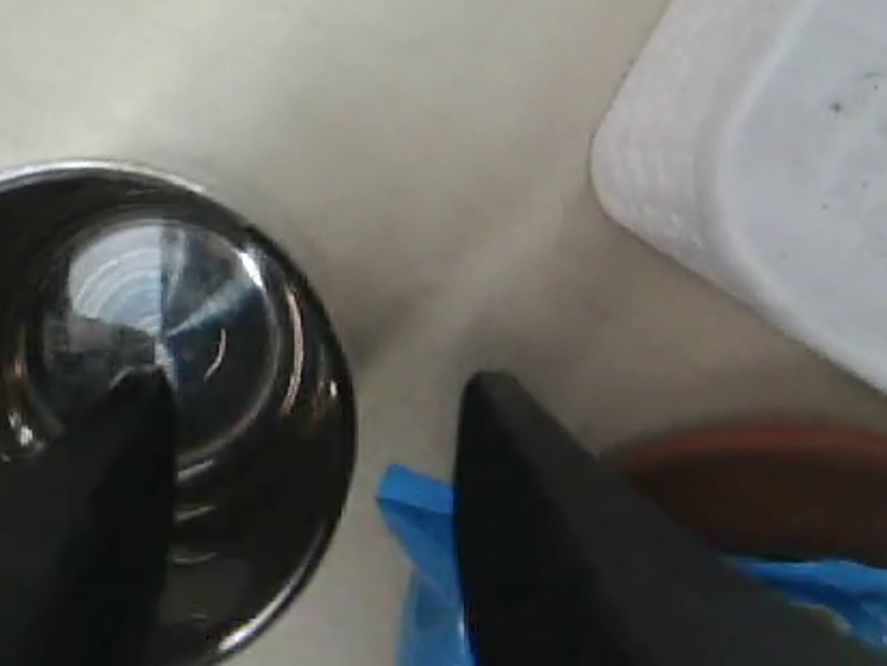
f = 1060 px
Fingertips: closer than 0.04 metres to the chip bag seen at (430,634)?

no

Based on this wrist cam shot, is the steel cup seen at (142,291) left of where the TCP is now?

yes

Need depth of the steel cup seen at (142,291) from the camera.

0.194 metres

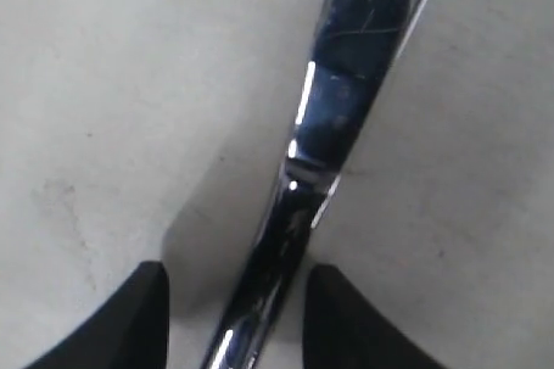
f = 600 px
Fingertips: closer than 0.029 metres to the steel knife seen at (345,70)?

no

